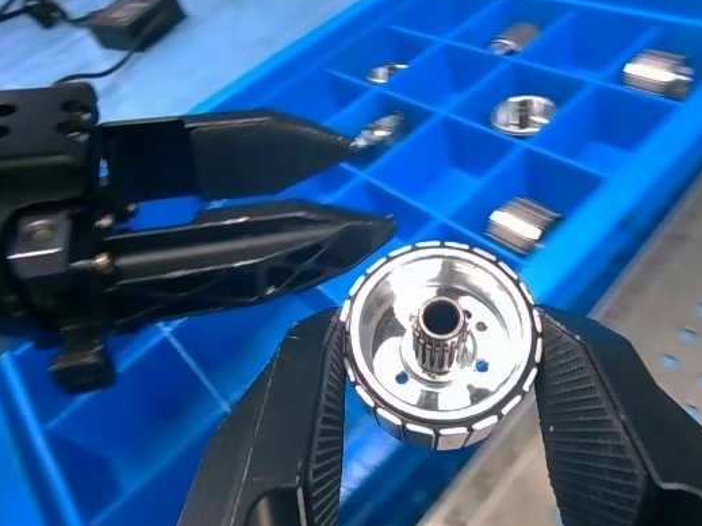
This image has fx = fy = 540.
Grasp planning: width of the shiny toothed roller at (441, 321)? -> It measures about 1.5 inches.
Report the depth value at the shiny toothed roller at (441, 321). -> It's 3.9 inches away.
